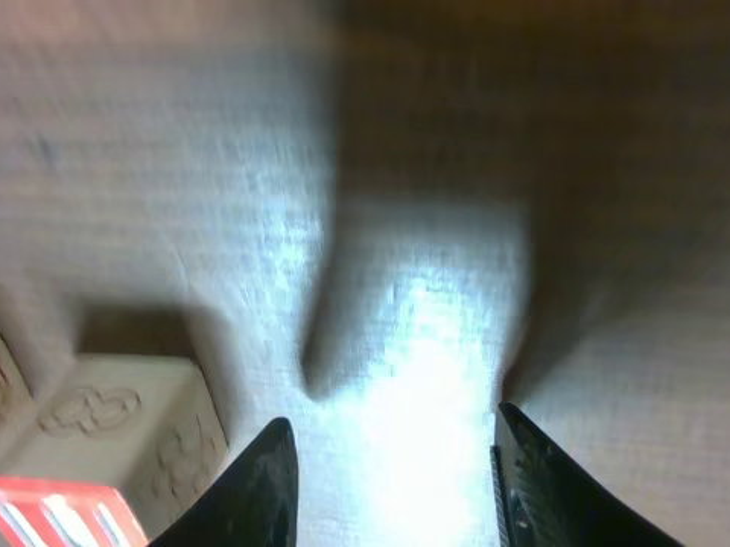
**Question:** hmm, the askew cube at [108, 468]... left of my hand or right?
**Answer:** left

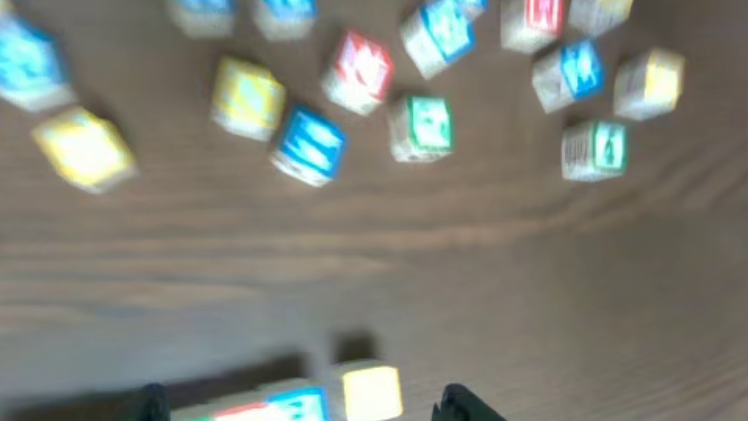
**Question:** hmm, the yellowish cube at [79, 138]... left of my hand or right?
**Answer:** left

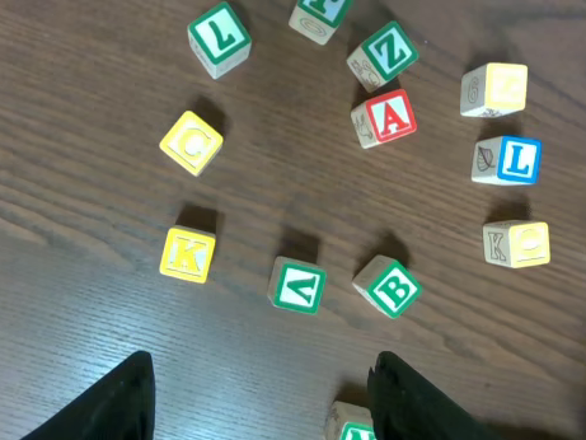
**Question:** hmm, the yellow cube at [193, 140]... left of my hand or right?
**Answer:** left

